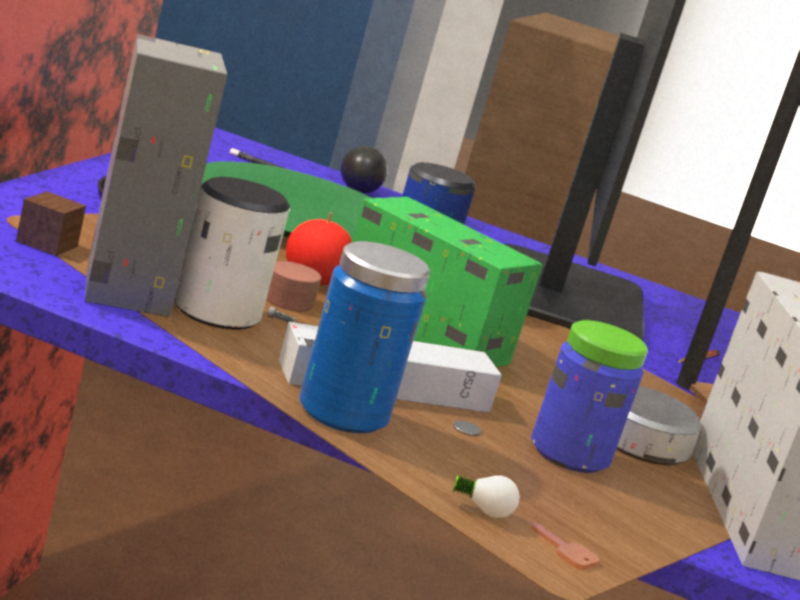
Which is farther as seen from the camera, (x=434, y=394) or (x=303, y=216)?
(x=303, y=216)

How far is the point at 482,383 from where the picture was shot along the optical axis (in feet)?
3.67

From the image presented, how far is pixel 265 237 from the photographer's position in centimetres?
112.2

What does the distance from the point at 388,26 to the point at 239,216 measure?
1577mm

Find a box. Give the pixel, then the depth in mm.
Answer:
[461, 276], 1196 mm

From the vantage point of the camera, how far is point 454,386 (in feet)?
3.65

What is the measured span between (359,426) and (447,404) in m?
0.12

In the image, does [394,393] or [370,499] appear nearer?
[394,393]

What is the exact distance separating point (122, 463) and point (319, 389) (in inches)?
57.54

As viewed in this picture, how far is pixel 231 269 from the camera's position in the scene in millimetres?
1121

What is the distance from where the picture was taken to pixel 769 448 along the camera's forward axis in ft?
3.28

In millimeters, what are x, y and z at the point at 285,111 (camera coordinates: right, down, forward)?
(-211, -348, 2572)

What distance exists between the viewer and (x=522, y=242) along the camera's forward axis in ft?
5.45

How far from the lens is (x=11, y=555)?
75.90 inches

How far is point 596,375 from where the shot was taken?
3.402 ft

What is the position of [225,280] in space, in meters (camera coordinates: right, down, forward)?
(-0.141, -0.016, 1.124)

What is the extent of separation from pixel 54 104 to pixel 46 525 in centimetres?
69.2

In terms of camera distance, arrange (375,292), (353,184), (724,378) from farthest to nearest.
(353,184)
(724,378)
(375,292)
